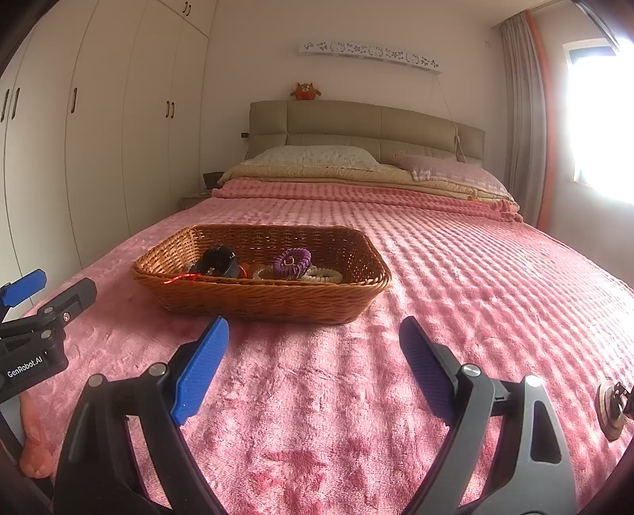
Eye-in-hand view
<question>Measure how far the spot at (337,151) and the point seen at (218,260) are from each other. Use mm. Number only.</question>
<answer>1140</answer>
<question>How far away from the viewer does the point seen at (218,260) sit? Use mm. Number only.</question>
<answer>288</answer>
<question>What is the distance between the camera and the spot at (387,243)? Use mm. Number only.</question>
<answer>510</answer>
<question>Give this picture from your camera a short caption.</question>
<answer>Wicker basket on a pink bed</answer>
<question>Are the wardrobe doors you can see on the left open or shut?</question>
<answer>Shut</answer>
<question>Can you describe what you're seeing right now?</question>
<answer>A gripper with blue pads is over a bed with a pink textured blanket, where a brown wicker basket holds a few small items, with white wardrobes on the left and a bright window on the right.</answer>
<question>Based on this photo, what's the distance between the woven wicker basket seen at (261,300) and the spot at (323,96)? Use mm. Number only.</question>
<answer>1906</answer>
